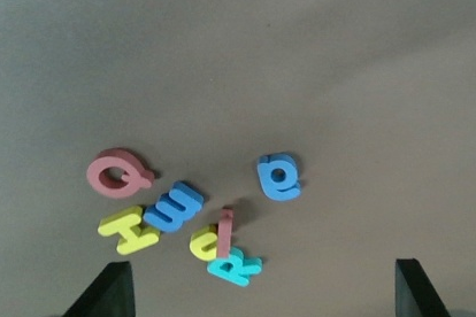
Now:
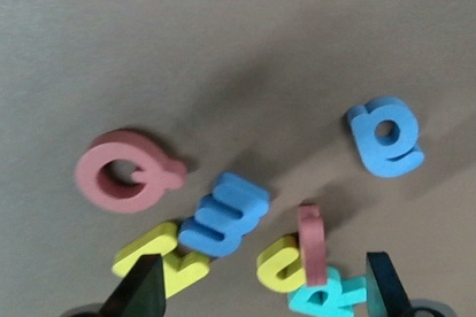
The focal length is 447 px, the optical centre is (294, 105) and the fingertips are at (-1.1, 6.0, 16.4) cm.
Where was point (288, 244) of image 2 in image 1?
[212, 230]
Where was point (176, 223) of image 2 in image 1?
[142, 207]
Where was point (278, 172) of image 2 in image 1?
[211, 186]
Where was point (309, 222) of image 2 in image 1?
[225, 220]
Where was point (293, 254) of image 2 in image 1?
[214, 237]
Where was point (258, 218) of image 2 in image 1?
[194, 212]
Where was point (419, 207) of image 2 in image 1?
[296, 219]
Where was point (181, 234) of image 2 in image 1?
[144, 215]
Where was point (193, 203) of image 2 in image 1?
[156, 197]
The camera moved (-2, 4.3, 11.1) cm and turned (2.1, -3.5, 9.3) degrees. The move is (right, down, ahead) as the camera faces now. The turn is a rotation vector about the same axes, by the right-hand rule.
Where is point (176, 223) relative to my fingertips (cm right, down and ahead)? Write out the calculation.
In image 1: (142, 207)
Lens distortion: small
With the camera's turn undone = (142, 207) rotated by (-2.1, 3.5, -9.3) degrees = (190, 243)
Parallax in y = 243 - 223 = 20 px
Pixels from centre = 243 - 105 = 138 px
Depth = (focal length · move down - pixels from centre · move ahead) / parallax = (447 · 4.3 - 138 · 11.1) / 20 = (1922.1 - 1531.8) / 20 = 390.3 / 20 = 19.5 cm
Right of the camera = (x - centre x) · depth / focal length = (176 - 294) · 19.5 / 447 = -5.1 cm
Down from the camera = (y - centre y) · depth / focal length = (223 - 105) · 19.5 / 447 = 5.1 cm
From the fingertips = (right, down, depth) - fingertips = (-5.1, 5.1, 19.5) - (-1.1, 6.0, 16.4) = (-4.0, -0.9, 3.1) cm
Between the fingers? no
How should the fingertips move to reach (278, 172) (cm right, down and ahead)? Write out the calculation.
In image 1: (211, 186)
Lens distortion: small
With the camera's turn undone = (211, 186) rotated by (-2.1, 3.5, -9.3) degrees = (254, 212)
Parallax in y = 212 - 172 = 40 px
Pixels from centre = 212 - 105 = 107 px
Depth = (focal length · move down - pixels from centre · move ahead) / parallax = (447 · 4.3 - 107 · 11.1) / 40 = (1922.1 - 1187.7) / 40 = 734.4 / 40 = 18.4 cm
Right of the camera = (x - centre x) · depth / focal length = (278 - 294) · 18.4 / 447 = -0.7 cm
Down from the camera = (y - centre y) · depth / focal length = (172 - 105) · 18.4 / 447 = 2.8 cm
From the fingertips = (right, down, depth) - fingertips = (-0.7, 2.8, 18.4) - (-1.1, 6.0, 16.4) = (0.4, -3.2, 2.0) cm
Between the fingers? no
